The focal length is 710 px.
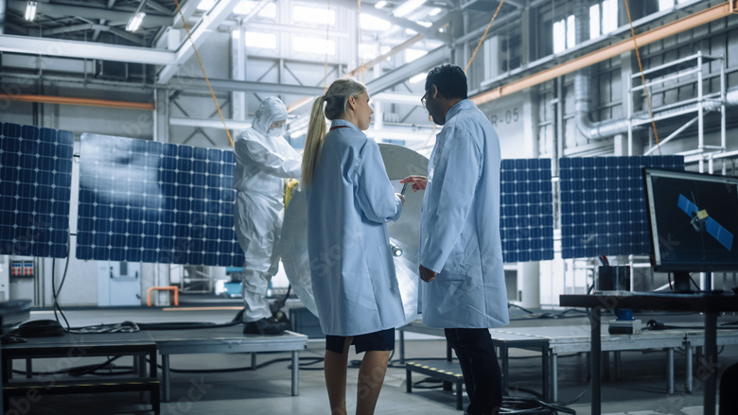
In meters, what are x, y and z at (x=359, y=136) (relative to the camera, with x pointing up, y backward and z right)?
(0.32, -3.23, -0.04)

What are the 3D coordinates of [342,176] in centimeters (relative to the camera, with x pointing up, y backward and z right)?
(14, -318, -12)

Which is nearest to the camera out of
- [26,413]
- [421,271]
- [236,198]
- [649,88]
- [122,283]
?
[421,271]

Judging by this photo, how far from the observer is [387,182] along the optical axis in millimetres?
3195

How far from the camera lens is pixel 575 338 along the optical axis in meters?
4.60

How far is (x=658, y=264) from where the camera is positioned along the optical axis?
8.94ft

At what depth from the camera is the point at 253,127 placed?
213 inches

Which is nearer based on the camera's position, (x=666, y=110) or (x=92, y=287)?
(x=666, y=110)

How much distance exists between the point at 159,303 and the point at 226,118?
4.97 metres

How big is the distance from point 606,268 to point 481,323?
1395 mm

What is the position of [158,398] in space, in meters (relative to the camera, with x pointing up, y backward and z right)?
(-1.15, -4.29, -1.27)

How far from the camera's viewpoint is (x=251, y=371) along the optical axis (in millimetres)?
6685

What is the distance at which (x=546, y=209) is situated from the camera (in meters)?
6.83

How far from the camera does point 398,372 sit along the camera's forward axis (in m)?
6.38

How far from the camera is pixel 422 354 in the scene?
24.6 ft

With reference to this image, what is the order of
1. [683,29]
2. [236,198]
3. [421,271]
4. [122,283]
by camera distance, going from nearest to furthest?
[421,271], [236,198], [683,29], [122,283]

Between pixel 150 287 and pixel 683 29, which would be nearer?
pixel 683 29

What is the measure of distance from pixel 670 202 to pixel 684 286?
0.36m

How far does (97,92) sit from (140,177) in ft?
40.0

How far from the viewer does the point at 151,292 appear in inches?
650

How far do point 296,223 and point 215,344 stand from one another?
1112 millimetres

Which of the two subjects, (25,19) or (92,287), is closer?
(25,19)

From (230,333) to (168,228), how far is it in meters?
1.14
